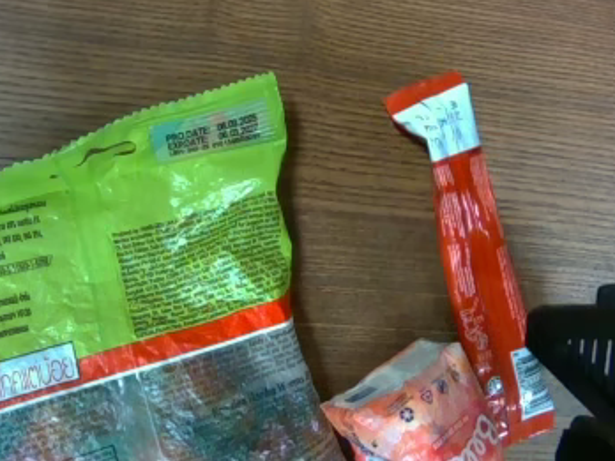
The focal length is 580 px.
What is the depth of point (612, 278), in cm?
24.9
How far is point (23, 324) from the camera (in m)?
0.183
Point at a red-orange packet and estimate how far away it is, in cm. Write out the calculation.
Position in the image: (428, 105)
Edge pixels: (423, 82), (535, 434)
Apparent span = √((535 − 423)² + (434 − 82)²) = 369 px
Real span ≈ 15.2 cm
Distance from the camera = focal length × real span ÷ apparent span = 580 × 15.2 ÷ 369 = 23.9 cm
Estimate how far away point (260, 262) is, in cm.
19.6
